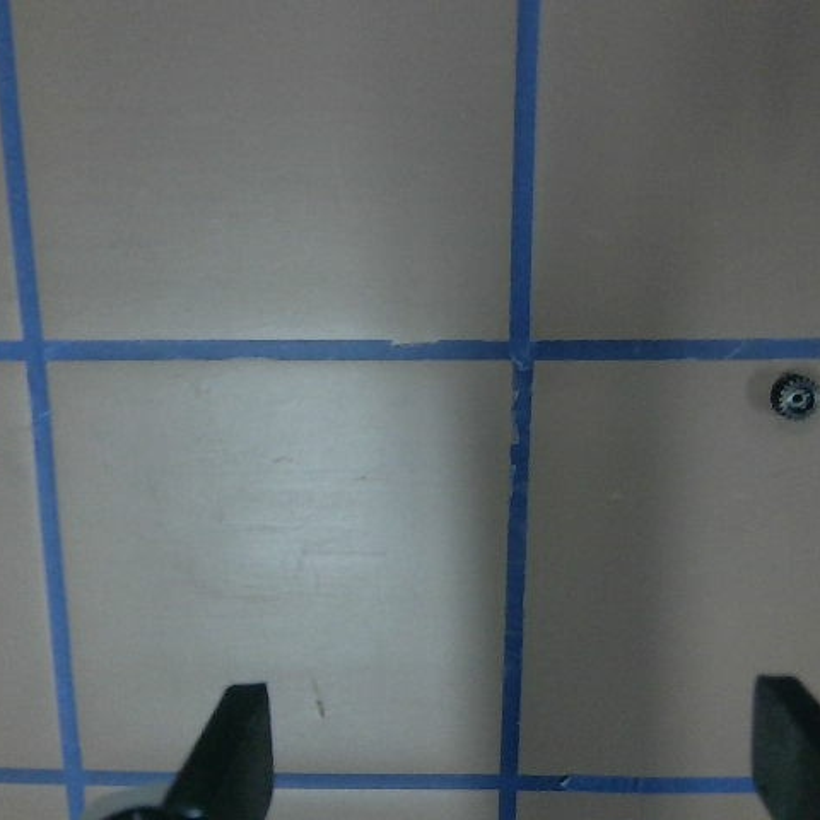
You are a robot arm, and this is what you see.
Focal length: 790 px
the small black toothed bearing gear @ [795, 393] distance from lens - 38 cm
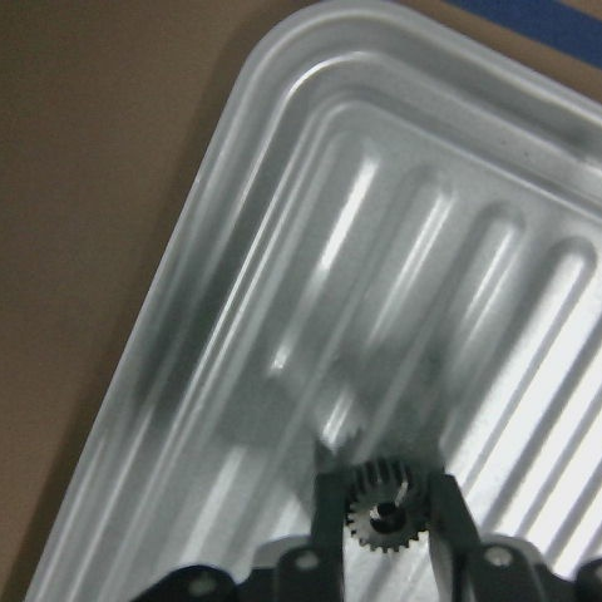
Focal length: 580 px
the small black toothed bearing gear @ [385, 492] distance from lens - 14 cm
